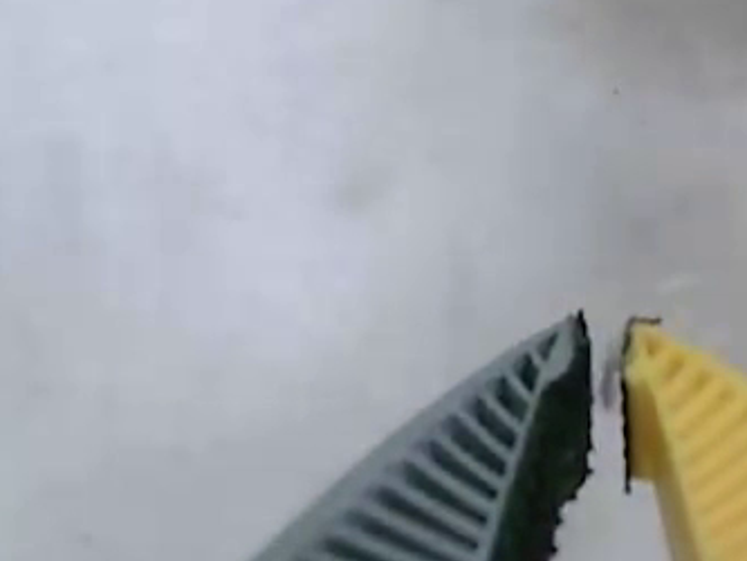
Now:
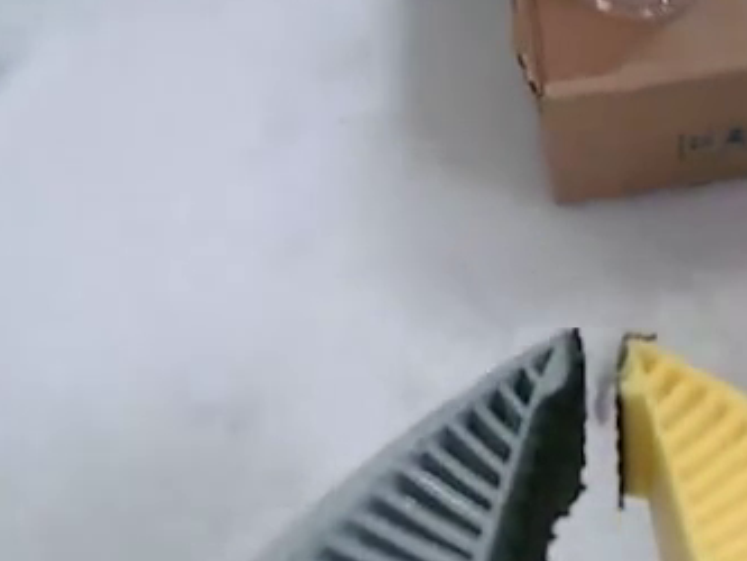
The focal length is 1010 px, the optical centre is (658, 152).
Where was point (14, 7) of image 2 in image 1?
out of view
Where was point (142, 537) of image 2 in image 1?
[216, 323]
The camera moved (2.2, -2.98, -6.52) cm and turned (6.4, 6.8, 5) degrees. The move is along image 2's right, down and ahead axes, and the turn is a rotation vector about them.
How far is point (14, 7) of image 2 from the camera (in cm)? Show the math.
Match in image 1: out of view, so can't triangulate
Depth ≈ 29.2 cm
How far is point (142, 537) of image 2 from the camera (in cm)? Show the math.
Match in image 1: (216, 323)
Lens distortion: small
Without the rotation = (216, 323) rotated by (-6.4, -6.8, -5) degrees = (73, 504)
Shift in x = 73 - 142 = -69 px
Pixels from centre = 73 - 658 = -585 px
Depth = (focal length · move right - pixels from centre · move ahead) / shift = (1010 · 2.2 - (-585) · (-6.52)) / (-69) = (2222 - 3814.2) / (-69) = -1592.2 / (-69) = 23.1 cm
